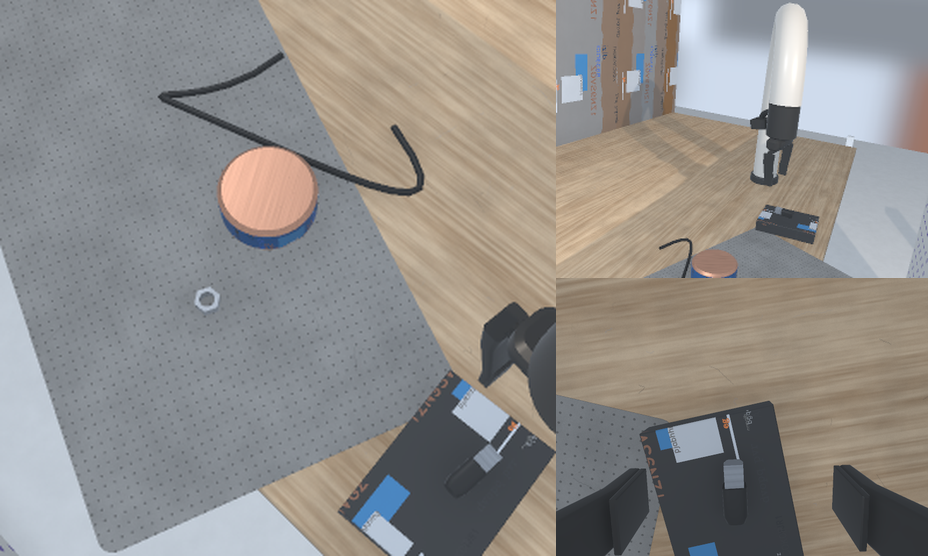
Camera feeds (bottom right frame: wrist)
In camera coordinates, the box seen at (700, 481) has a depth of 8.2 in.
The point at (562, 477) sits 9.2 in from the camera.
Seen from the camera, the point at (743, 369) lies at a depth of 8.8 in.
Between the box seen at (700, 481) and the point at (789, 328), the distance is 5.2 in.
